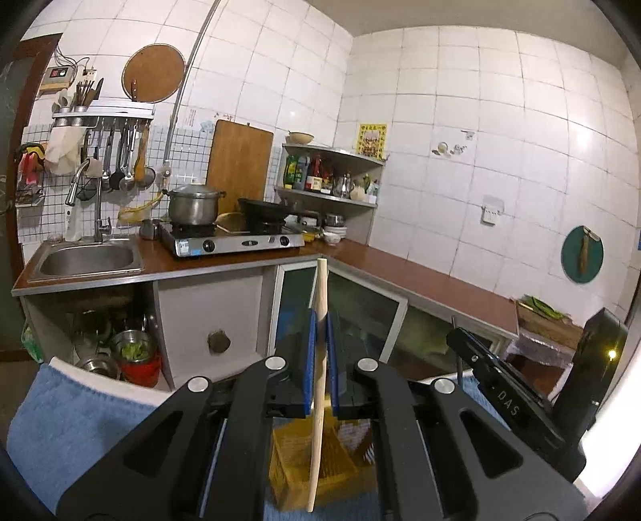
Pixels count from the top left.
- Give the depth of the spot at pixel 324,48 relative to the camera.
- around 1529 millimeters
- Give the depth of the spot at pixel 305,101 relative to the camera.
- around 1626 millimeters
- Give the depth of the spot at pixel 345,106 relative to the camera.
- around 1856 millimeters
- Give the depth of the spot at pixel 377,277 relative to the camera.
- around 1178 millimeters
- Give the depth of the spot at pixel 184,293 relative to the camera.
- around 895 millimeters
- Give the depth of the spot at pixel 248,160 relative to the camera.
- around 1452 millimeters
